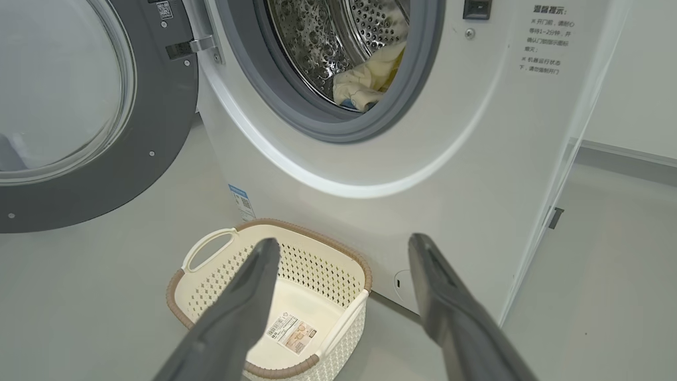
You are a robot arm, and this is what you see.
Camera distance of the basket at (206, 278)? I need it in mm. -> 546 mm
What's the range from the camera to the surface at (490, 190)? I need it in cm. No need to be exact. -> 32 cm
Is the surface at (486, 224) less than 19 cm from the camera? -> no
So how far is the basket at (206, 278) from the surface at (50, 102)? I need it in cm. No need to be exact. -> 32 cm
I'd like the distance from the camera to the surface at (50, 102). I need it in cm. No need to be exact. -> 40 cm
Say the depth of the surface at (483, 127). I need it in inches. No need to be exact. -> 12 in
